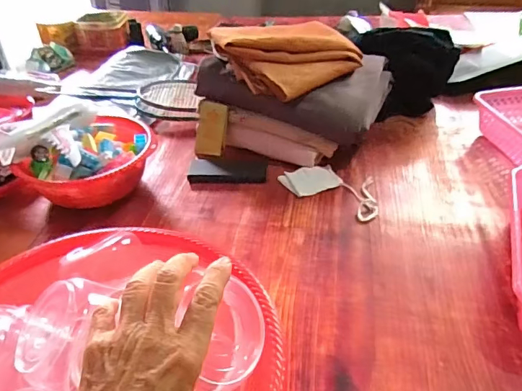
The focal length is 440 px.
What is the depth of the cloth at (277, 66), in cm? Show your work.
Edges: (227, 61), (363, 53)
Actual span ≈ 26.1 cm
Apparent span = √((363 - 227)² + (61 - 53)²) = 136 px
Distance from the camera = focal length × actual span / apparent span = 440 × 26.1 / 136 = 84.4 cm
